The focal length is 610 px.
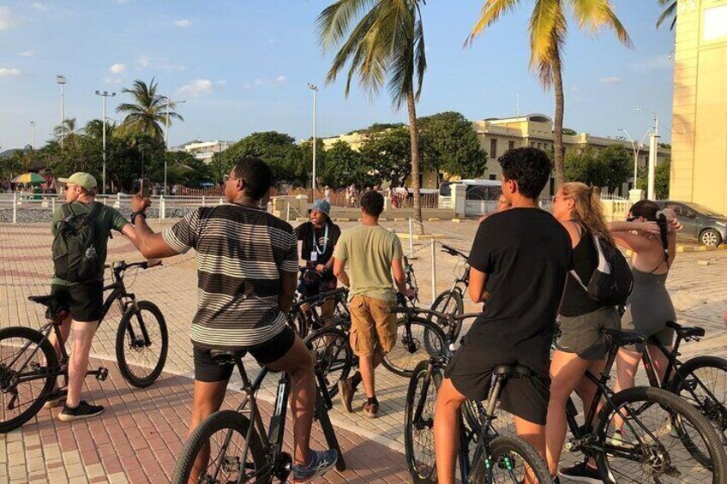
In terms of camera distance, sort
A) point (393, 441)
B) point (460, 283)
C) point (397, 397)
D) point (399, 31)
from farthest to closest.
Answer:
point (399, 31) → point (460, 283) → point (397, 397) → point (393, 441)

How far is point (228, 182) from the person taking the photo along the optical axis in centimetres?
310

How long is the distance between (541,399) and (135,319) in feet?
13.3

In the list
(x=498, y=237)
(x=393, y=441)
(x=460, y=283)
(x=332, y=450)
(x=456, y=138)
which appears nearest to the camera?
(x=498, y=237)

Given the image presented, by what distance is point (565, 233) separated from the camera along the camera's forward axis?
2.78 meters

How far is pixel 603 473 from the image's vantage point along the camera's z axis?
3562 millimetres

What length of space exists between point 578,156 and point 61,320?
228 feet

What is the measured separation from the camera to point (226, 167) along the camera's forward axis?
7212 cm

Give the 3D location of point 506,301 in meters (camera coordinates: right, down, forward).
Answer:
(0.64, 0.27, 2.72)

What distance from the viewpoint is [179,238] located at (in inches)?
119

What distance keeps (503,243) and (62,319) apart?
354 cm

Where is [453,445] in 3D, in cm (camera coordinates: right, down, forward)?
(44, 100, 299)

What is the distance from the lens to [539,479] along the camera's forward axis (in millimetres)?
2531

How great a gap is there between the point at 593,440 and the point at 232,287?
86.5 inches

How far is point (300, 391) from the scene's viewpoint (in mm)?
3359

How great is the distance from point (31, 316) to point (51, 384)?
4519 mm

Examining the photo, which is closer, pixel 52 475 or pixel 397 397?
pixel 52 475

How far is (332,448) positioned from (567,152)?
74904 mm

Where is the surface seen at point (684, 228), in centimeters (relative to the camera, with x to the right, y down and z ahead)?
(1061, -45, 2014)

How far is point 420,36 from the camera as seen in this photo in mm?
19812

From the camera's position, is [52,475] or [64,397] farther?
[64,397]

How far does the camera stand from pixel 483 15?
695 inches

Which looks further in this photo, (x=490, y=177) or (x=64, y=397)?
(x=490, y=177)
